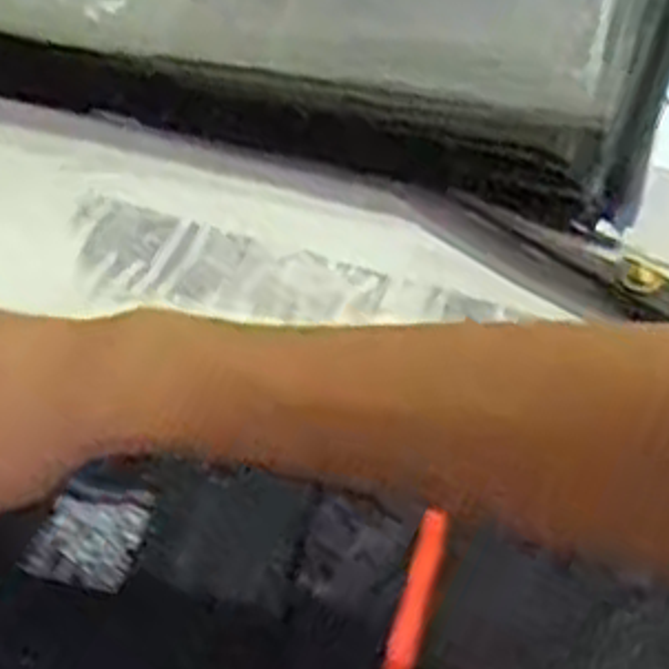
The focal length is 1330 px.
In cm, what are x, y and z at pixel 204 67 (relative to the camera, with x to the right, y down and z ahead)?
(-6.2, -12.7, 63.0)

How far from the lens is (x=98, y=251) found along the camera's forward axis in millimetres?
607

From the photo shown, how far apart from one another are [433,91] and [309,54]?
0.211 feet

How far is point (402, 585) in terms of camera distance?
48.3 centimetres

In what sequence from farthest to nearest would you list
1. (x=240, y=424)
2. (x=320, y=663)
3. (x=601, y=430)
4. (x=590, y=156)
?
(x=590, y=156), (x=320, y=663), (x=240, y=424), (x=601, y=430)

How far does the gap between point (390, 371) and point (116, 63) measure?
0.947 feet

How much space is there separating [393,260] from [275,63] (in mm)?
120

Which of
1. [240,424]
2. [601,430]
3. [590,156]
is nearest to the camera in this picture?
[601,430]

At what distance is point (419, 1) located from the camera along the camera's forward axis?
0.643 m

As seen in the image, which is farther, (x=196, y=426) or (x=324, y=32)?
(x=324, y=32)

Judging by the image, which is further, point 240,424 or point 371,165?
point 371,165

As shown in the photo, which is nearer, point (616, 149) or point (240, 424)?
point (240, 424)

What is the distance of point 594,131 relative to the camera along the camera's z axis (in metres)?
0.604

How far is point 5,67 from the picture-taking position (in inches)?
25.27

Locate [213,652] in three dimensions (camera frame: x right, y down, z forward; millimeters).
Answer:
(-43, 112, 478)

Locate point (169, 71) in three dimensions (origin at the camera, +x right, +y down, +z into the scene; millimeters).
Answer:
(-78, -123, 624)

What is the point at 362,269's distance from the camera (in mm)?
589

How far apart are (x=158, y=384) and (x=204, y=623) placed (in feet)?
0.369

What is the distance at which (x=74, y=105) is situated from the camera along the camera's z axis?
0.647m

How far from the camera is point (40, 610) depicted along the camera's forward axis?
487 mm

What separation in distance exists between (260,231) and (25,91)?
0.476 ft

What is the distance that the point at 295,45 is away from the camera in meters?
0.639

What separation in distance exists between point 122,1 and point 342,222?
15.7 cm
